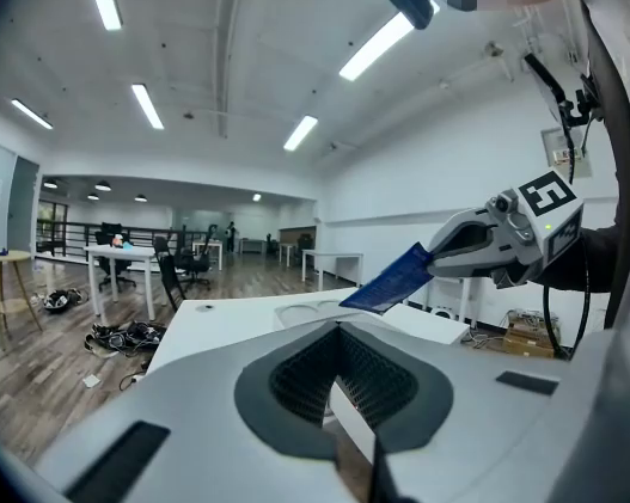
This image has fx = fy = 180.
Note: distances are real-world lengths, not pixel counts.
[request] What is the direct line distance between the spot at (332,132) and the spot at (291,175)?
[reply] 160 cm
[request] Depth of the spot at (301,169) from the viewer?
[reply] 450 cm
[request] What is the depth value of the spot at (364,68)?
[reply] 126 cm
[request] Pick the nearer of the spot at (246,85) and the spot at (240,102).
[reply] the spot at (246,85)
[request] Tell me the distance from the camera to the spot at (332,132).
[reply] 325 cm
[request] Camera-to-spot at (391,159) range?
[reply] 269 cm
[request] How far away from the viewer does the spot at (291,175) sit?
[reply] 442 cm
